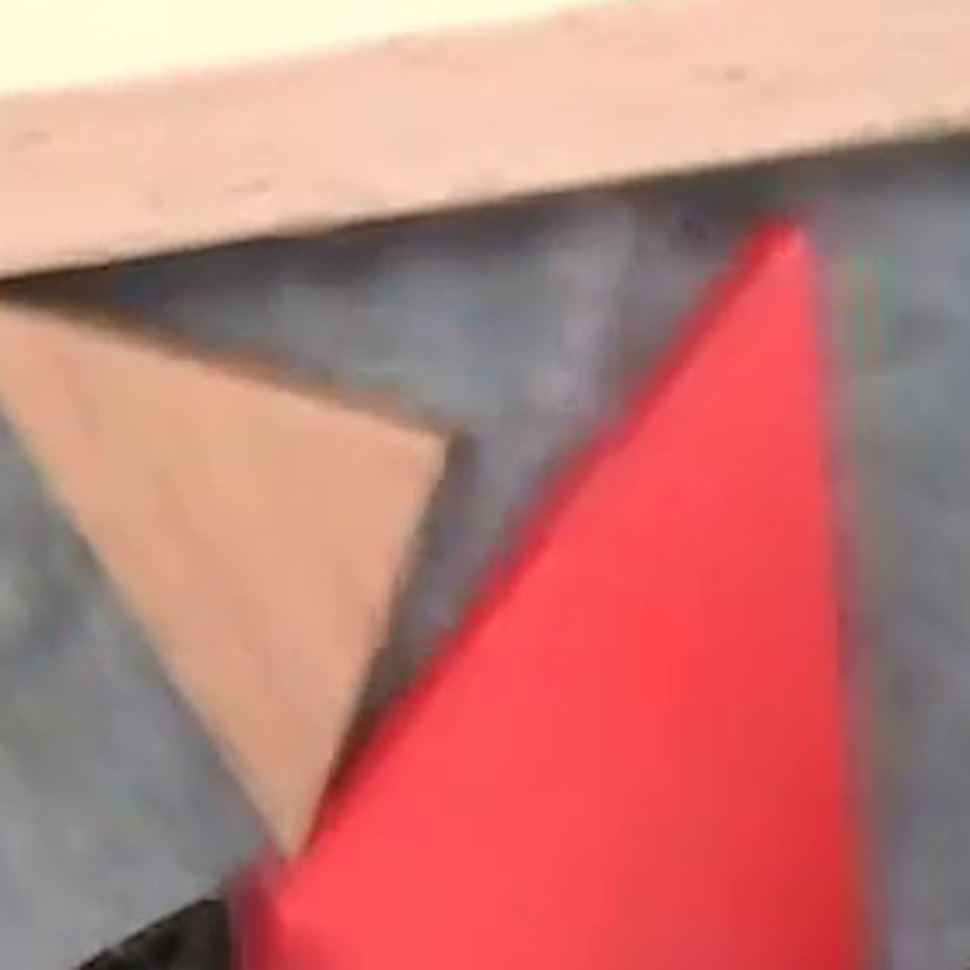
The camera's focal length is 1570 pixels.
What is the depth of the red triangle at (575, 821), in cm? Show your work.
Physical size ≈ 4.3 cm
Endpoints: (304, 848), (858, 793)
Apparent size = √((858 − 304)² + (848 − 793)²) = 557 px
Depth = focal length × physical size / apparent size = 1570 × 4.3 / 557 = 12.1 cm
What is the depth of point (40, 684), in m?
0.121
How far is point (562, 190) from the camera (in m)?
0.107
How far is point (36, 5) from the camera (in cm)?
9.8
